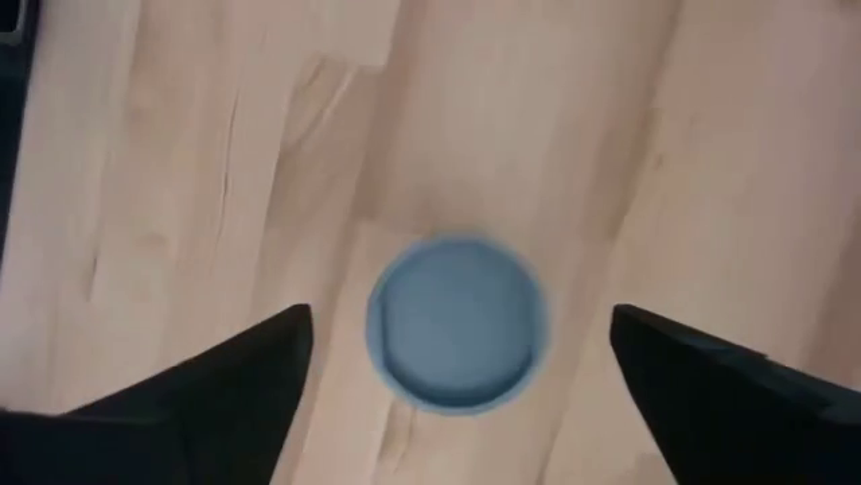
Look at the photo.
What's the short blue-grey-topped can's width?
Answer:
Around 0.063 m, I'd say.
